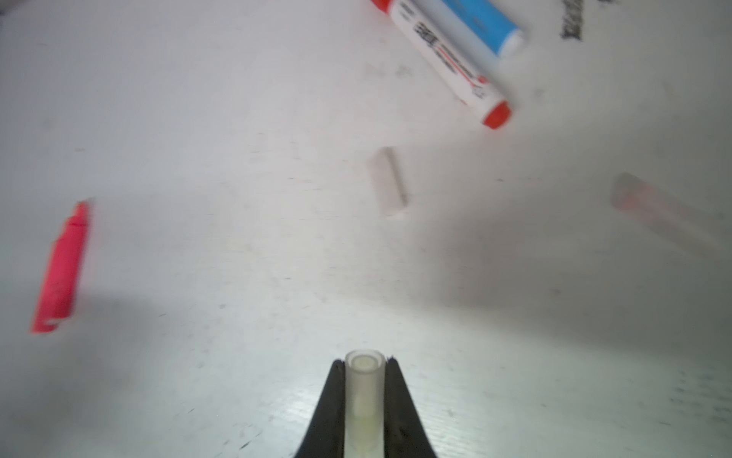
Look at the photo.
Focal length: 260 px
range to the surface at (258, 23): 23.4 cm
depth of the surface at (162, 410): 21.8 cm
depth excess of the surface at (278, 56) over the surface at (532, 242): 7.8 cm
